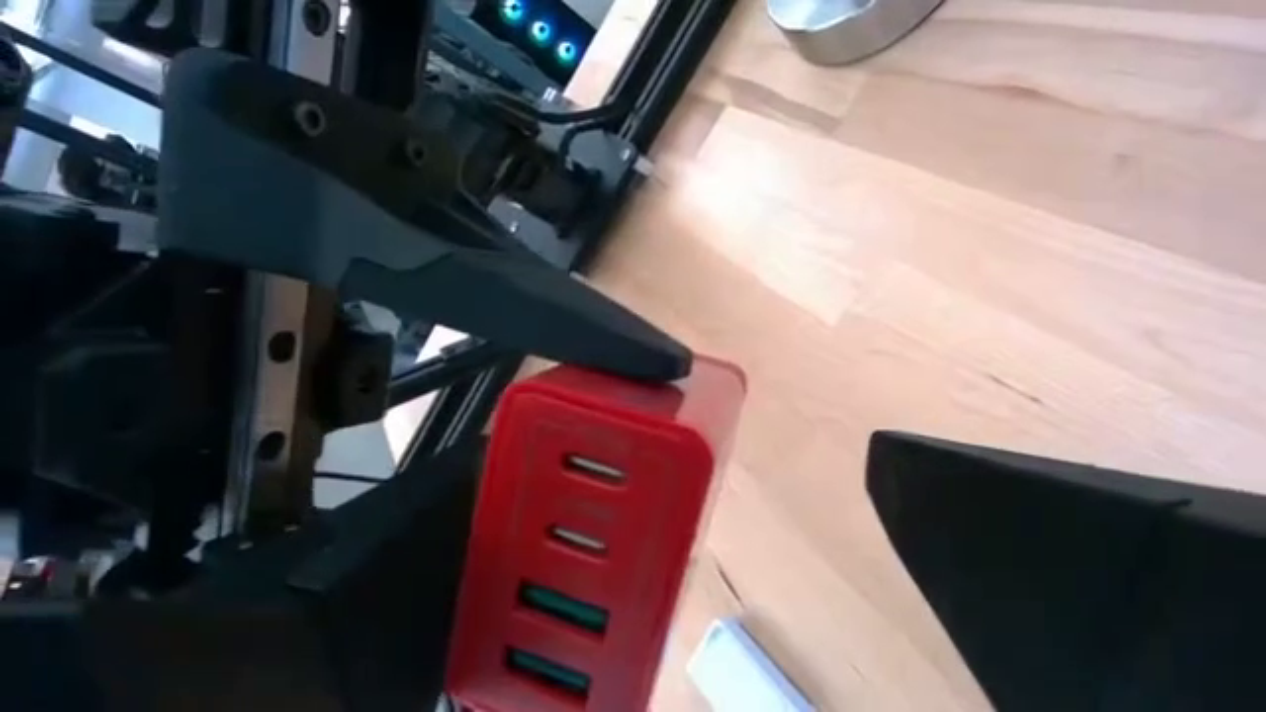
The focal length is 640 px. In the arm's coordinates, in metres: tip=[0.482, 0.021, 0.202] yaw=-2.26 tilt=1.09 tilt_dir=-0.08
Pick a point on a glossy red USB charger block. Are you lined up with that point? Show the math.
Glossy red USB charger block: at (608, 451)
Spot straight below the gripper: (1075, 573)
Gap right in the picture ≈ 0.015 m, ignoring height (the point only appears left of the landing spot because of the viewpoint)
Gap up in the picture ≈ -0.009 m, ignoring height (the point only appears above the landing spot because of the viewpoint)
Picture right, in the arm's axes = (cos(yaw), sin(yaw)) = (cos(-2.26), sin(-2.26)) = (-0.636, -0.772)
Picture up, in the arm's axes = (-sin(yaw), cos(yaw)) = (0.772, -0.636)
Move = gap right * picture right + gap up * picture up = 0.015 * (-0.636, -0.772) + (-0.009) * (0.772, -0.636) = (-0.016, -0.006) m
Target = tip + move = (0.482, 0.021) + (-0.016, -0.006) = (0.466, 0.015) m
Length of the move = sqrt((-0.016)^2 + (-0.006)^2) = 0.017 m
Lined up (within 0.02 m)? 0.017 < 0.02, so yes
